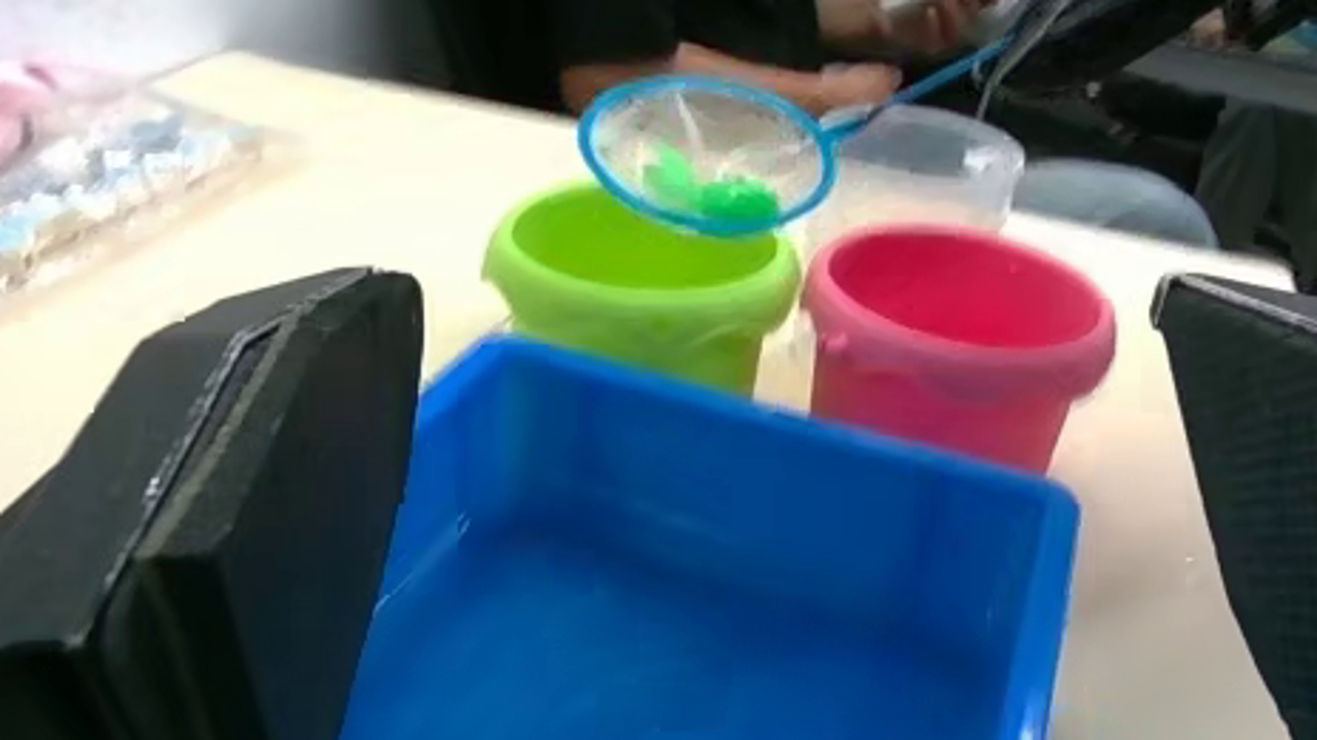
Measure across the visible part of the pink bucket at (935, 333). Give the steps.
Actual size ≈ 10.4 cm
Edge pixels: (805, 300), (1102, 377)
Size in the image = √((1102 − 805)² + (377 − 300)²) = 307 px
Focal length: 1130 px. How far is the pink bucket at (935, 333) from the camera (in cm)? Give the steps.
Depth = focal length × actual size / size in the image = 1130 × 10.4 / 307 = 38.3 cm
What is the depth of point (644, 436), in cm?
35.5
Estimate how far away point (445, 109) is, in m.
0.78
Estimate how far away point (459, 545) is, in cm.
36.9
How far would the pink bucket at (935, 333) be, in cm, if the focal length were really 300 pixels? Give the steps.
Depth = focal length × actual size / size in the image = 300 × 10.4 / 307 = 10.2 cm
